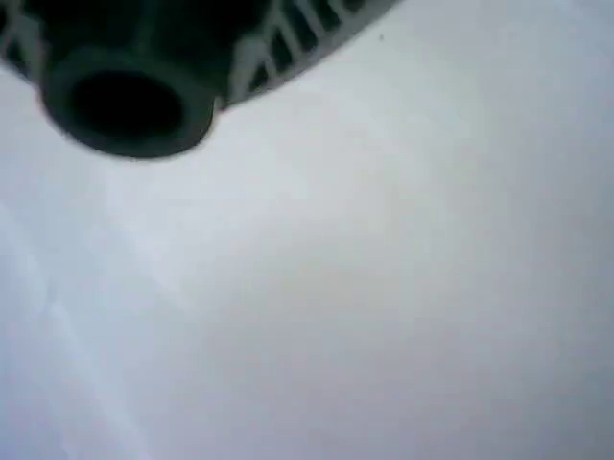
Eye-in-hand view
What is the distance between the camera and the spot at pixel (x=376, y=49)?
The camera is separated from the spot at pixel (x=376, y=49) by 5.9 inches.
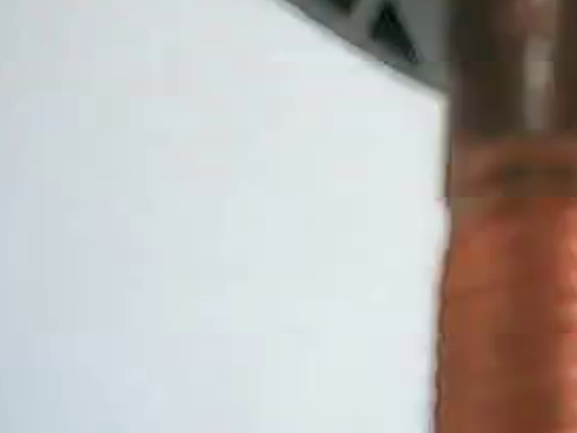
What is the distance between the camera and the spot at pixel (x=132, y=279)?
The camera is separated from the spot at pixel (x=132, y=279) by 7.1 inches.
